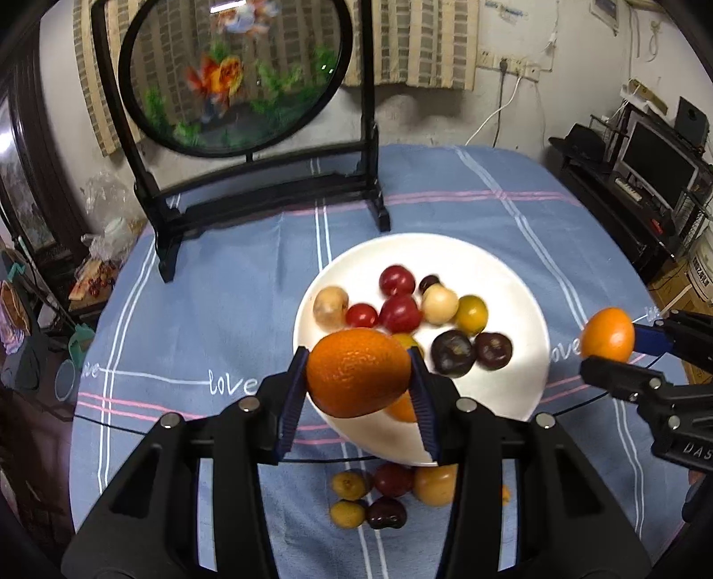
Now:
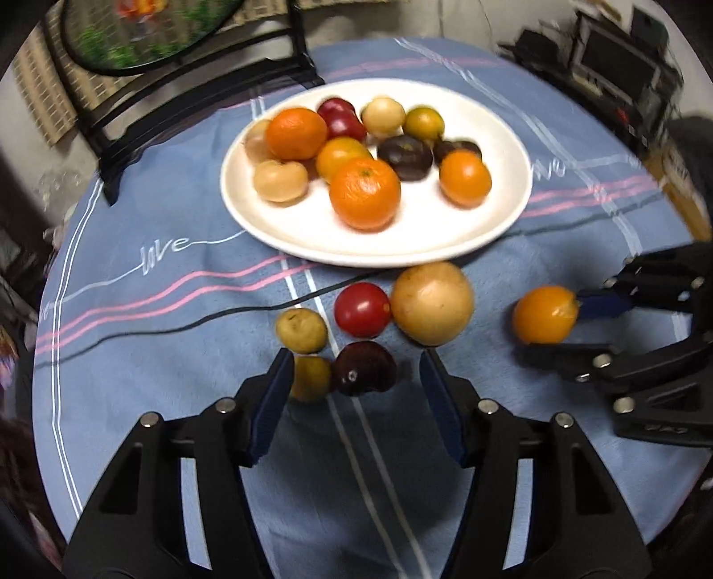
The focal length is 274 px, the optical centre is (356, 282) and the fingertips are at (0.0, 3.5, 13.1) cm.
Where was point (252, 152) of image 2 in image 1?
[320, 322]
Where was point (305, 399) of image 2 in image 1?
[344, 524]
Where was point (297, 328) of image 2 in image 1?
[348, 489]
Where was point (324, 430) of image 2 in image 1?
[352, 542]
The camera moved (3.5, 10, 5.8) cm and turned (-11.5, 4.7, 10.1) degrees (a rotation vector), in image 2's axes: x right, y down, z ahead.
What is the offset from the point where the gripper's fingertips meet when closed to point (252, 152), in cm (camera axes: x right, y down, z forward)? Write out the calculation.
Same point in image 1: (320, 322)
Lens distortion: too large to triangulate
Depth: about 19.8 cm
Right of the camera: about -8.6 cm
Down from the camera: about -10.8 cm
From the fingertips = (right, down, depth) - fingertips = (-8.6, -10.8, 19.8) - (0.0, 3.5, 13.1) = (-8.6, -14.3, 6.7) cm
Between the fingers? no
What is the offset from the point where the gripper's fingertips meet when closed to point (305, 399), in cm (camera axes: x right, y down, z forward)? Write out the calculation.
Same point in image 1: (344, 524)
Lens distortion: too large to triangulate
Depth: about 13.0 cm
Right of the camera: about -2.6 cm
Down from the camera: about 6.0 cm
From the fingertips = (right, down, depth) - fingertips = (-2.6, 6.0, 13.0) - (0.0, 3.5, 13.1) = (-2.6, 2.5, -0.1) cm
Between the fingers? no
